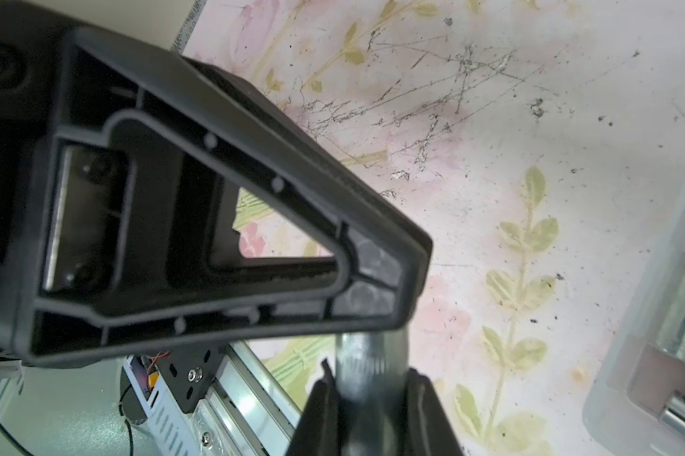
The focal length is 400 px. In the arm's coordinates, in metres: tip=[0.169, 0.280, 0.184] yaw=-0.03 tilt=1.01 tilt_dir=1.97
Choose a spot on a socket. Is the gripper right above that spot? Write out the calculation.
Socket: at (370, 408)
Going straight down, the gripper lands at: (369, 397)
Gap right in the picture ≈ 0.008 m
Gap up in the picture ≈ -0.001 m
Picture right, in the arm's axes = (cos(yaw), sin(yaw)) = (cos(-0.03), sin(-0.03)) = (1.000, -0.030)
Picture up, in the arm's axes = (-sin(yaw), cos(yaw)) = (0.030, 1.000)
Move = gap right × picture right + gap up × picture up = 0.008 × (1.000, -0.030) + (-0.001) × (0.030, 1.000) = (0.008, -0.001) m
New position = tip + move = (0.169, 0.280) + (0.008, -0.001) = (0.177, 0.279) m
Length of the move = √(0.008² + (-0.001)²) = 0.008 m
Lined up (within 0.02 m)? 0.008 < 0.02, so yes
